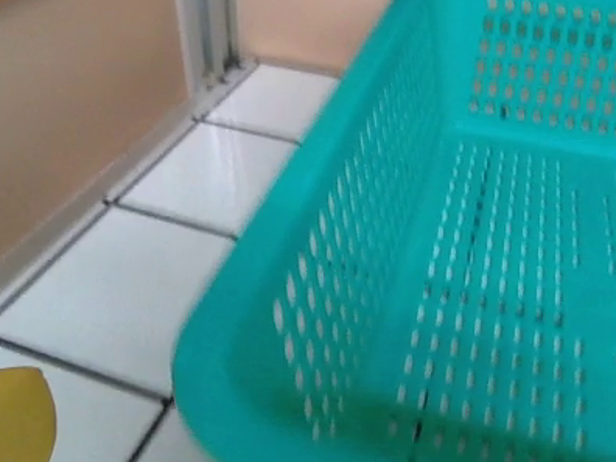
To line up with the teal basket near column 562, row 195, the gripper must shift right.
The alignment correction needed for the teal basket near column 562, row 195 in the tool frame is 12.6 centimeters right and 10.1 centimeters down.
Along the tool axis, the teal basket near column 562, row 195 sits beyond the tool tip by 25.6 centimeters.
